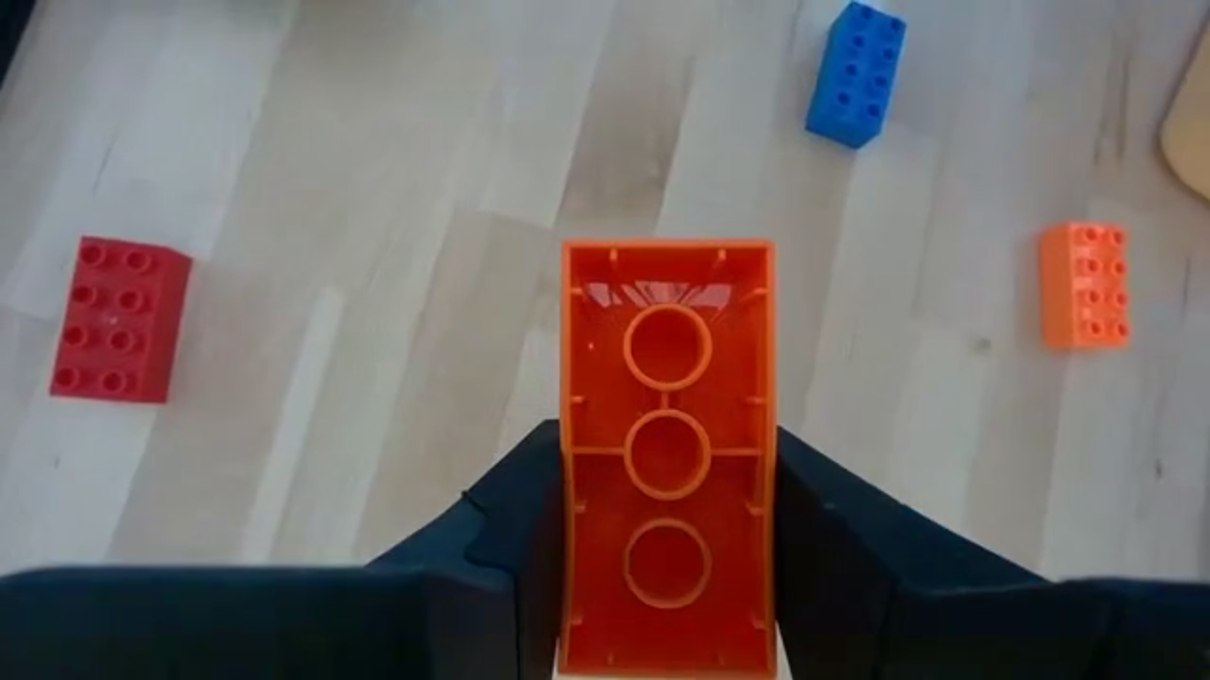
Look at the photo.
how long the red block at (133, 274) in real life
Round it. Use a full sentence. From one end to the other, the red block at (133, 274) is roughly 6 cm.
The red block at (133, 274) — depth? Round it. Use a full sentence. The distance from the camera to the red block at (133, 274) comes out to 24 cm.
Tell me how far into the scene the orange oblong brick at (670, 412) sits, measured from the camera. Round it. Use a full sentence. In this image, the depth of the orange oblong brick at (670, 412) is roughly 9 cm.
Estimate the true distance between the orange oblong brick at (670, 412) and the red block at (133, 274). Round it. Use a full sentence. Taking depth into account, the orange oblong brick at (670, 412) and the red block at (133, 274) are 26 cm apart.
